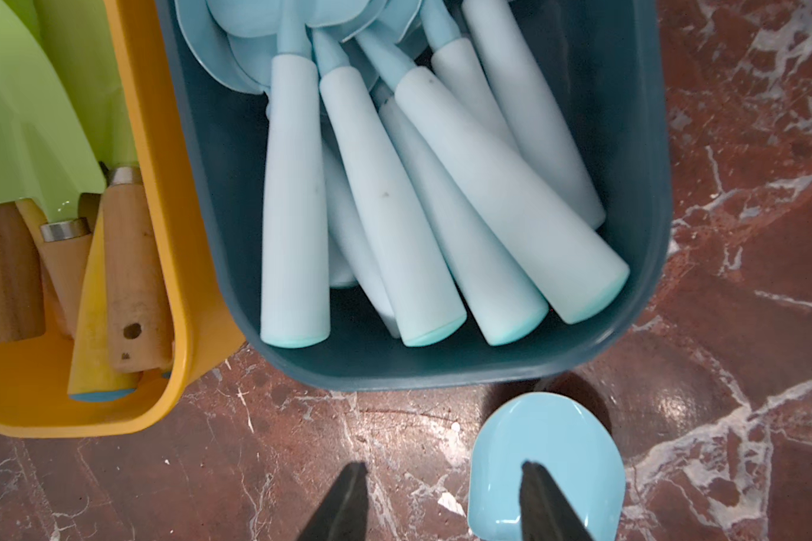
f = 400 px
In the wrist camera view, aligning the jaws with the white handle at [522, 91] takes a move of 30 millimetres right and 70 millimetres up.
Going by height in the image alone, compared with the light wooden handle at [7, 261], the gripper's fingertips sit lower.
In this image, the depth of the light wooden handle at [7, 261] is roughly 202 millimetres.
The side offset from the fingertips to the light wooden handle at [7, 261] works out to 224 millimetres left.
